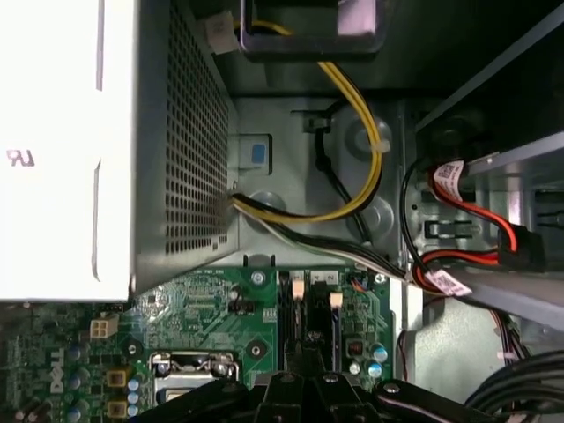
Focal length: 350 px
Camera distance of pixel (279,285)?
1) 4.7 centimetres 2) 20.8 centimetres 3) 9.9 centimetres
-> 2)
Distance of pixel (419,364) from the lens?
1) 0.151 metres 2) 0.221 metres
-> 2)
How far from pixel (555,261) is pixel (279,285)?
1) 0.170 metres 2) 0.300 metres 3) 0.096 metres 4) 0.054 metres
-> 1)
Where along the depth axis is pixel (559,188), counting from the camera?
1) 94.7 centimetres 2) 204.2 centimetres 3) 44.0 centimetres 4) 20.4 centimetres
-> 4)
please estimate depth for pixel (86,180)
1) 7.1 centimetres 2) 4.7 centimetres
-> 1)
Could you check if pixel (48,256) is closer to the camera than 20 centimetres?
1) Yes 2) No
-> 1)
